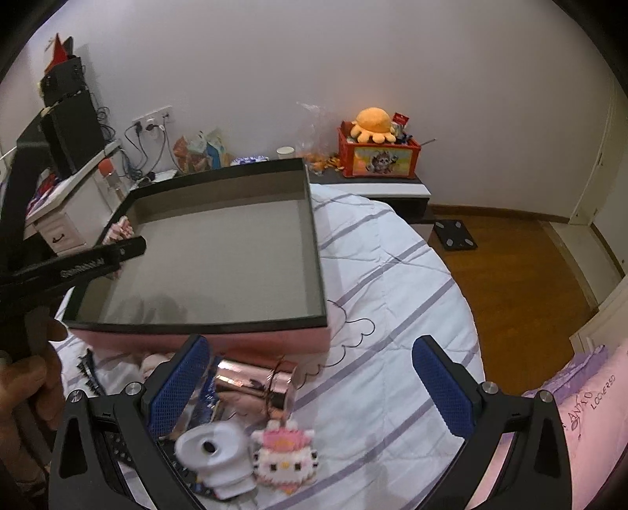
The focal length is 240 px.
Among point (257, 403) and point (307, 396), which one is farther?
point (307, 396)

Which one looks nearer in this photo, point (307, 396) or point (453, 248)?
point (307, 396)

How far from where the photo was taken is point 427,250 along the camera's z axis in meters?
0.261

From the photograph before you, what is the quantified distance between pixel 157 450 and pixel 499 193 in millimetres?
1939

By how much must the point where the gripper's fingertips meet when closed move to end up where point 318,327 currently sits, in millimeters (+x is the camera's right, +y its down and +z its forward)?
(5, 3, 31)

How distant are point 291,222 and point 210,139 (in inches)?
34.83

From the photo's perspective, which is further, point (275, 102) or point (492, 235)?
point (492, 235)

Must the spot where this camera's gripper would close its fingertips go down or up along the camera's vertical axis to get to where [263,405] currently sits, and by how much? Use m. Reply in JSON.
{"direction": "down", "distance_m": 0.054}

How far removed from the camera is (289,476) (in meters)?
0.114

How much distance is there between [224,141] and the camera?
0.986 meters

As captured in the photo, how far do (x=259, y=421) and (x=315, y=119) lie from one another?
0.989 metres

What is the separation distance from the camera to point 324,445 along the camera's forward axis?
0.474 ft

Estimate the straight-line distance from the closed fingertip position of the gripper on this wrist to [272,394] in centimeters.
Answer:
5.3

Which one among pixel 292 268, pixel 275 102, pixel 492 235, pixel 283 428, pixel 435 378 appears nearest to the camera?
pixel 435 378

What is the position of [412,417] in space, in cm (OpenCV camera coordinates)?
(8.0, 11.6, 15.2)

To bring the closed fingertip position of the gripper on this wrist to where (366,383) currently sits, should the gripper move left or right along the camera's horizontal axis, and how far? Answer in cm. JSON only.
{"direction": "right", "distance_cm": 4.4}

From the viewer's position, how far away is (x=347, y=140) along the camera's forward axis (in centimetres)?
90.3

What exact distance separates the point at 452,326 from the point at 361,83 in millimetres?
1060

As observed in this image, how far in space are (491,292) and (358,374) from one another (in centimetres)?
125.9

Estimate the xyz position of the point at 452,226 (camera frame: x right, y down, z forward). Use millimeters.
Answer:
(898, -264, 1316)

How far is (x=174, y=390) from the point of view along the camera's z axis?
0.071 m

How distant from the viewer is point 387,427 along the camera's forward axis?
0.488 feet

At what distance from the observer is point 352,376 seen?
0.179 meters

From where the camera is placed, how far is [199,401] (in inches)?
6.15

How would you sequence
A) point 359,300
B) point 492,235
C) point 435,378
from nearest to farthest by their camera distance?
1. point 435,378
2. point 359,300
3. point 492,235

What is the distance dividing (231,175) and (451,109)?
1208 millimetres

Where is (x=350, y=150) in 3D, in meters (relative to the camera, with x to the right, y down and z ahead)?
(0.160, -0.465, 0.861)
